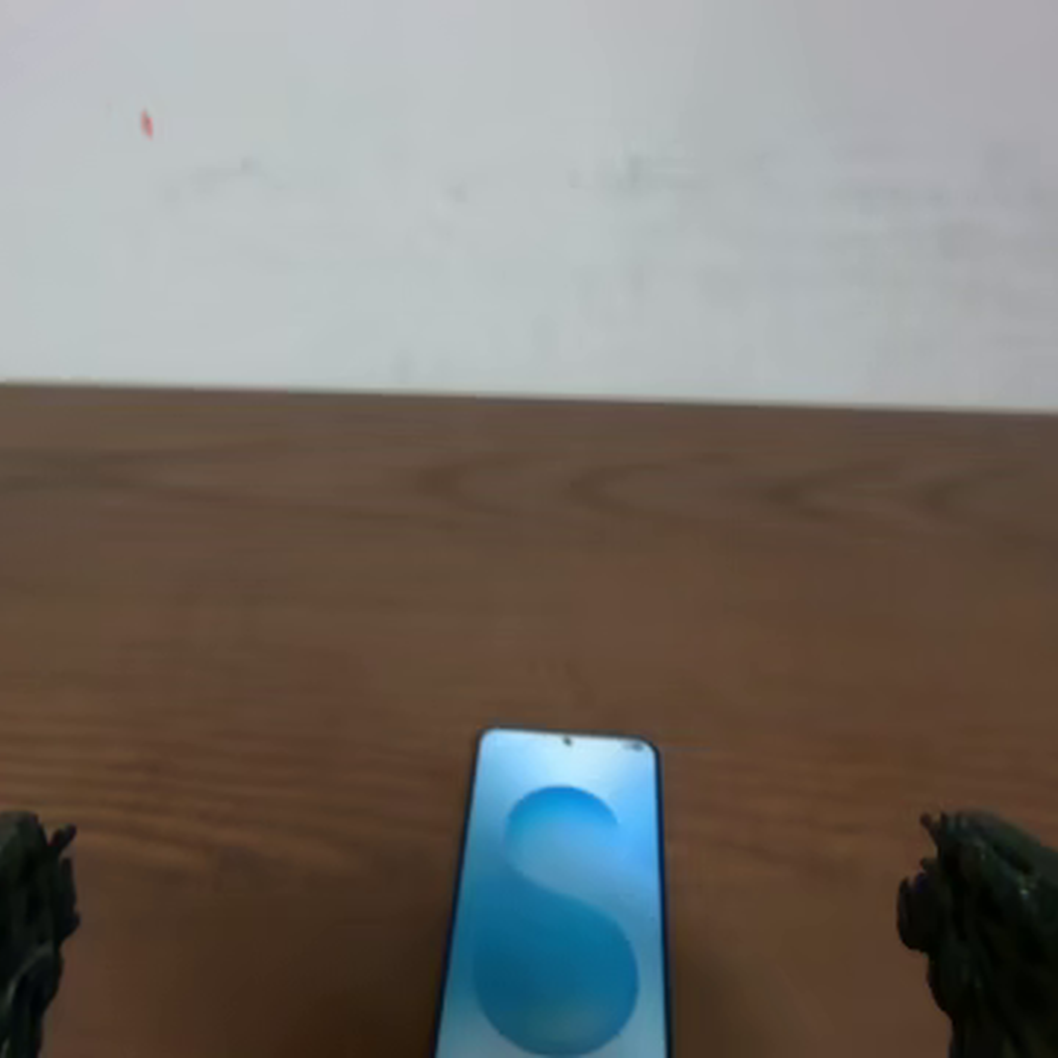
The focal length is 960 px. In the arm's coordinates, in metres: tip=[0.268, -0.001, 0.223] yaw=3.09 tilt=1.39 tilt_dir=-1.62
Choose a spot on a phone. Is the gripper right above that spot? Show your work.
Phone: at (556, 988)
Where the gripper would land: below the picture
Error right in the picture ≈ 0.032 m
Error up in the picture ≈ 0.103 m
Picture right, in the arm's axes = (cos(yaw), sin(yaw)) = (cos(3.09), sin(3.09)) = (-0.999, 0.052)
Picture up, in the arm's axes = (-sin(yaw), cos(yaw)) = (-0.052, -0.999)
Move = error right × picture right + error up × picture up = 0.032 × (-0.999, 0.052) + 0.103 × (-0.052, -0.999) = (-0.037, -0.101) m
Goal = tip + move = (0.268, -0.001) + (-0.037, -0.101) = (0.231, -0.102) m
Distance to move = √((-0.037)² + (-0.101)²) = 0.108 m
Lined up (within 0.02 m)? 0.108 ≥ 0.02, so no
